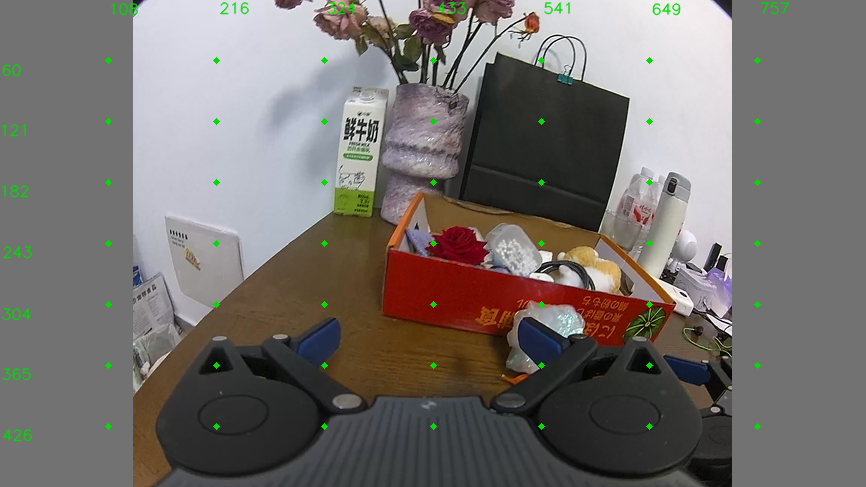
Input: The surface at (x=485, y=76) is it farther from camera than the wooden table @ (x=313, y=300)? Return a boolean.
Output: true
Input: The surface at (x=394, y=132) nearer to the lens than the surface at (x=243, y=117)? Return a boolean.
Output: true
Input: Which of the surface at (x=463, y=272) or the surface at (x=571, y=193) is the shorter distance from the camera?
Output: surface at (x=463, y=272)
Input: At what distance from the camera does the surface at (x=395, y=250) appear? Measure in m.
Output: 0.23
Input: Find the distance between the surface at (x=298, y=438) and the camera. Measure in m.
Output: 0.04
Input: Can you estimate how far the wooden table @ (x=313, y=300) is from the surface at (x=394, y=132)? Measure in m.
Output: 0.30
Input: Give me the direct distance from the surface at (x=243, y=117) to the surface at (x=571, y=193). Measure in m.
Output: 0.76
